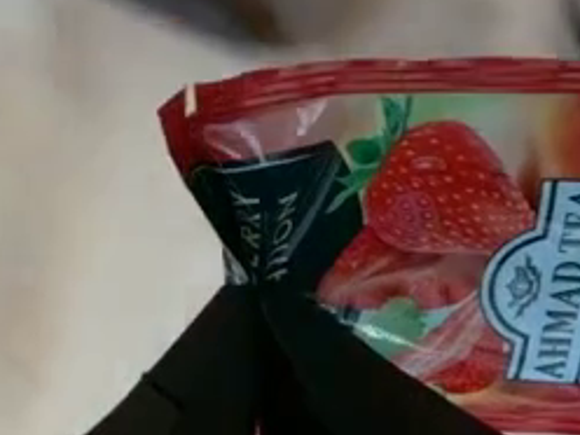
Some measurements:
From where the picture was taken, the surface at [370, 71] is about 3.8 inches away.
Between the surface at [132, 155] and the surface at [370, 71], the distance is 5.9 inches.
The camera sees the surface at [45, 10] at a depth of 9.1 inches.
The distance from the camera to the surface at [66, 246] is 9.7 inches.
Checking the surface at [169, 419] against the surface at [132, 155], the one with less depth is the surface at [169, 419].
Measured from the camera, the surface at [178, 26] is 8.7 inches away.
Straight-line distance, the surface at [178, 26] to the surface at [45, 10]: 1.8 inches.
